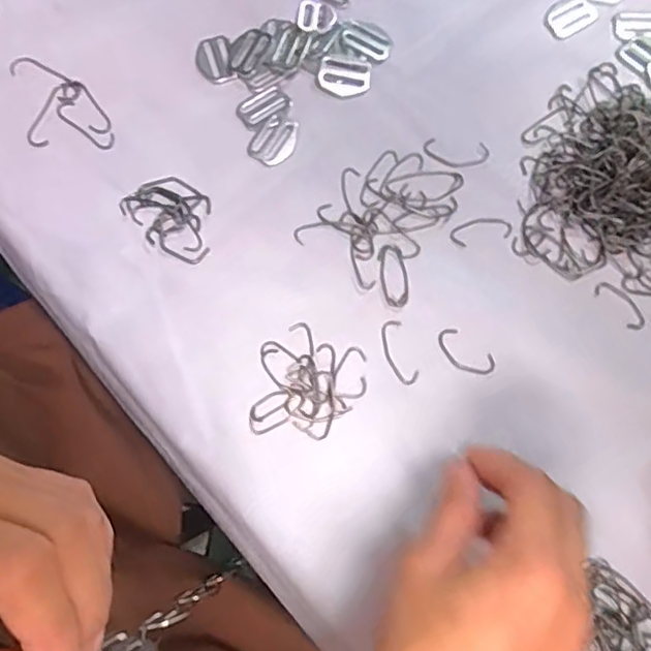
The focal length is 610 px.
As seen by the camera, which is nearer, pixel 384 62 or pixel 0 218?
pixel 0 218

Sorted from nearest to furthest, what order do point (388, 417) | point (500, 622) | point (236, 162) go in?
point (500, 622) → point (388, 417) → point (236, 162)

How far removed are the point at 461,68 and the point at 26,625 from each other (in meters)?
0.369

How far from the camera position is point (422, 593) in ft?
0.732

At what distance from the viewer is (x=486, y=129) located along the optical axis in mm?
374

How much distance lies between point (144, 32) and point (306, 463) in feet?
0.931

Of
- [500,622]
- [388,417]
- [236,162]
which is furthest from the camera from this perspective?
[236,162]

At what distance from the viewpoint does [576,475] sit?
12.96 inches

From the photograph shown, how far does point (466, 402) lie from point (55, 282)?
9.39 inches

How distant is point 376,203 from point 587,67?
0.164 m

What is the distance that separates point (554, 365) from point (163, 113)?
27.3cm

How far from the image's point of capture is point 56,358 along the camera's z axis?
1.366 ft

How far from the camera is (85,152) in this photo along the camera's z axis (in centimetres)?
36.5

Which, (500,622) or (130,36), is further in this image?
(130,36)

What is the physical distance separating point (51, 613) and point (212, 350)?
181 millimetres

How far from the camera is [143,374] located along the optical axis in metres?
0.334

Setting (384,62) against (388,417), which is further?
(384,62)

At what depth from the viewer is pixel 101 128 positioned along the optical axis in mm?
369

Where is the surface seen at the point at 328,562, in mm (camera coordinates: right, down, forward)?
(1, 123, 317)

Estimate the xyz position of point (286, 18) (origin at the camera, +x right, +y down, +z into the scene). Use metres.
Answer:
(-0.025, -0.196, 0.389)

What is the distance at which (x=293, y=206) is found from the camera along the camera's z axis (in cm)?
35.8

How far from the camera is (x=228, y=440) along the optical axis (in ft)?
1.066

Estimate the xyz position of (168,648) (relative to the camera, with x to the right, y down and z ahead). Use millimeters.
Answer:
(-102, 211, 399)
